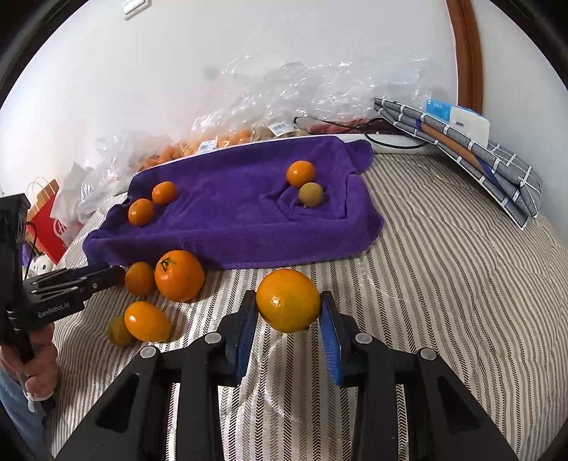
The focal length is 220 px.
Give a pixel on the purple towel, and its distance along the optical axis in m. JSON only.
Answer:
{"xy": [234, 213], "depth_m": 0.237}

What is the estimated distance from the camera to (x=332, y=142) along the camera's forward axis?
0.916ft

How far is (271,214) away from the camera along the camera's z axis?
0.724 feet

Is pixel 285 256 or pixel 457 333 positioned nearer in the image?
pixel 457 333

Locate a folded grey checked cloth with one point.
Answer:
[472,153]

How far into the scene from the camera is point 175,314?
15.7 centimetres

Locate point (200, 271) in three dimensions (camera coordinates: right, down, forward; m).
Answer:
(-0.070, 0.024, 0.164)

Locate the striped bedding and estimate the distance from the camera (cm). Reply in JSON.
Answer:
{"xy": [444, 284], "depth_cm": 13.6}

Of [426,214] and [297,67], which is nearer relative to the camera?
[426,214]

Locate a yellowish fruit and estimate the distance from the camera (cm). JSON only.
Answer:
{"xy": [311, 194], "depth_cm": 21.0}

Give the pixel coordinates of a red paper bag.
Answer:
[46,220]

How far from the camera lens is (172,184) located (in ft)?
0.93

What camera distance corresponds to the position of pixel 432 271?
0.15 metres

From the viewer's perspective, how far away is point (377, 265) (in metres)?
0.16

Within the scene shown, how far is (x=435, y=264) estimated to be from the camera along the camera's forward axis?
15.2cm

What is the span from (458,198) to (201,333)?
30.7 cm

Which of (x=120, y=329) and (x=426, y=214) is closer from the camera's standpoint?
(x=120, y=329)

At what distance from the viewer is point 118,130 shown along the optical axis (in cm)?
43.2

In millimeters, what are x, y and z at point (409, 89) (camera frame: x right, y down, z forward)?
(267, -334, 338)

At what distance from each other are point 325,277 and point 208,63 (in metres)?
0.52

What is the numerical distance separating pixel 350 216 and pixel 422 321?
0.09 metres
